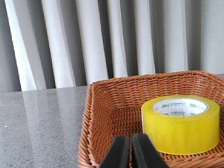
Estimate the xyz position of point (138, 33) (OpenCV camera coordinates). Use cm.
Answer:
(7.3, -13.8, 76.1)

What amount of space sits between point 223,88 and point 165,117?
0.520ft

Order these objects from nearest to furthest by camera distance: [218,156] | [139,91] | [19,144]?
[218,156] < [19,144] < [139,91]

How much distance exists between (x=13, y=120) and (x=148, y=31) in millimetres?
404

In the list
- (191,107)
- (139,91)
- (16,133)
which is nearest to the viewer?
(191,107)

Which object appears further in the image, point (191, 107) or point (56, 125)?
point (56, 125)

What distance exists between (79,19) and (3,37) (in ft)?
0.69

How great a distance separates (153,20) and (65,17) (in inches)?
9.41

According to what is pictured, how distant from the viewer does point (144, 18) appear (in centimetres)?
74.3

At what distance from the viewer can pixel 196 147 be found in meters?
0.35

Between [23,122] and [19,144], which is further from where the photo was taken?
[23,122]

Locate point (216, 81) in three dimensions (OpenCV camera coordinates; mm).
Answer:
(189, -5, 493)

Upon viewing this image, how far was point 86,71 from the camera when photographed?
31.68 inches

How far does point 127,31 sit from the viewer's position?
77.7 cm

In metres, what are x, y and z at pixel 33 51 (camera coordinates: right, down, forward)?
(-0.208, -0.087, 0.769)

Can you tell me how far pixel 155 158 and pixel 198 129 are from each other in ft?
0.91

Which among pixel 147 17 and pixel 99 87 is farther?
pixel 147 17

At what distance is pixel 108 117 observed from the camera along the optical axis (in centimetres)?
49.6

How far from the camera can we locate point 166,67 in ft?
2.62

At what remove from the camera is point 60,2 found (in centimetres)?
73.4

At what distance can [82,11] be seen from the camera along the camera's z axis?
29.24 inches

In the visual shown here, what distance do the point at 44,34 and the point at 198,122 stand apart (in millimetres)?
563

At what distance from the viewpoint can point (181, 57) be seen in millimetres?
774
